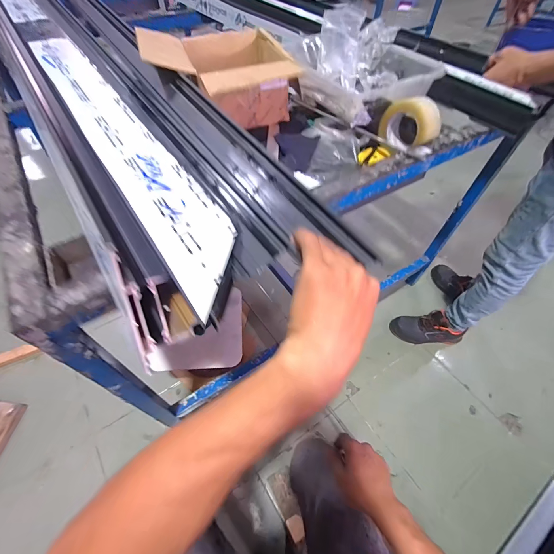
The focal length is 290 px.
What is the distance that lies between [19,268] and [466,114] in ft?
3.035

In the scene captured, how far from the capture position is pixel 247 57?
799 mm

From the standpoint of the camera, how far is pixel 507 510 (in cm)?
91.3

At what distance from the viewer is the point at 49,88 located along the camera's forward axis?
0.576 metres

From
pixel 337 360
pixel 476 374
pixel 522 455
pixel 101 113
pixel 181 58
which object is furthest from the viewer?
pixel 476 374

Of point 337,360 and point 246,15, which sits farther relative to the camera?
point 246,15

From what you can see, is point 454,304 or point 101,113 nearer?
point 101,113

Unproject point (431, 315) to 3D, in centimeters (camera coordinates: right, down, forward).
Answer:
(63.2, 15.9, 117.2)

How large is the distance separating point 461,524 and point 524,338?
32.40 inches

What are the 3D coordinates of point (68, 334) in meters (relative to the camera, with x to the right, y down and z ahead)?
(-0.282, 0.078, 0.387)

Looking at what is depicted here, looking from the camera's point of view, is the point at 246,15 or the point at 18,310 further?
the point at 246,15

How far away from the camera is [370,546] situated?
19.36 inches

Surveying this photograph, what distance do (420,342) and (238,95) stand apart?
1136 millimetres

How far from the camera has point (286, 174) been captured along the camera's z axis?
38.5 centimetres

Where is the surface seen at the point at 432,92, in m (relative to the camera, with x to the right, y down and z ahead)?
(0.389, -0.460, 0.715)

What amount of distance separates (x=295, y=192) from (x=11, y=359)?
4.630ft

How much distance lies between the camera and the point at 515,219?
2.601 feet

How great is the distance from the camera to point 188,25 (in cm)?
126.8

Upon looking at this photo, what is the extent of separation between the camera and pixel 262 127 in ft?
2.304

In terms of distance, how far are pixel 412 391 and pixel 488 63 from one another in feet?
3.429

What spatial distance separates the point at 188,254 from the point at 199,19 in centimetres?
147.9

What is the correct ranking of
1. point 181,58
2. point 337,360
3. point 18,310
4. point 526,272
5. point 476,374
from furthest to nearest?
point 476,374 → point 526,272 → point 181,58 → point 18,310 → point 337,360

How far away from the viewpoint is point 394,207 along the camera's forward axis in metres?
1.747
